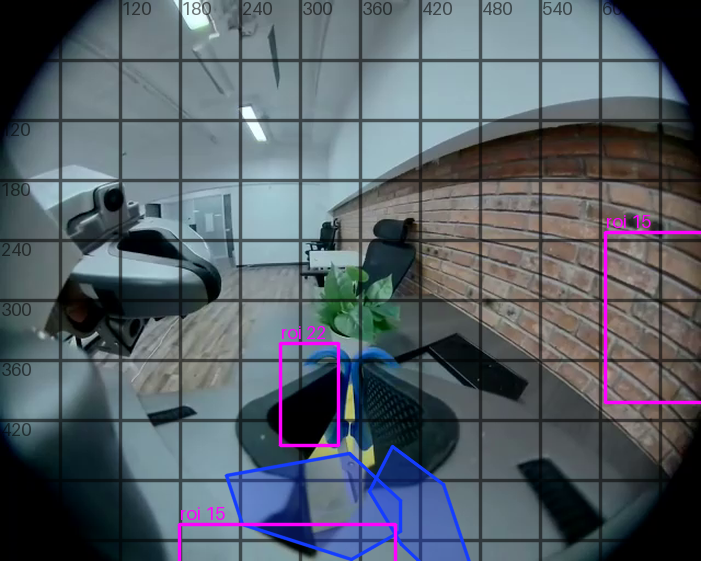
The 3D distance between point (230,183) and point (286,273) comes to 2666 millimeters.
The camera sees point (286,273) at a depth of 3526 millimeters.
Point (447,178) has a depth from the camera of 641 millimeters.
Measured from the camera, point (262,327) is 489 millimeters away.
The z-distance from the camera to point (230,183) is 3062 millimeters.
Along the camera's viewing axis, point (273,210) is 3575 millimeters out.
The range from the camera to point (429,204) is 787 millimeters.
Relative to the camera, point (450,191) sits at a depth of 640 millimeters.
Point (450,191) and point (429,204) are 153 millimeters apart.
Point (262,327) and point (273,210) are 3988 millimeters apart.
